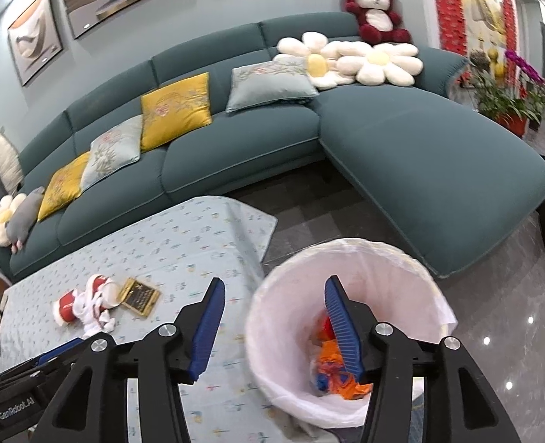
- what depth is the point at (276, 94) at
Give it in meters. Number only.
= 0.968
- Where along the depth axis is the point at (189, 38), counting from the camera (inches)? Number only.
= 45.1
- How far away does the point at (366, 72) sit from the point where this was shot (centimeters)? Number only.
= 100.6
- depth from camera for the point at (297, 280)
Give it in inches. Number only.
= 13.5
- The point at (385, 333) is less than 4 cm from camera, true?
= No
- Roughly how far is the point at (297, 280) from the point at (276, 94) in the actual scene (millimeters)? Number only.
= 902
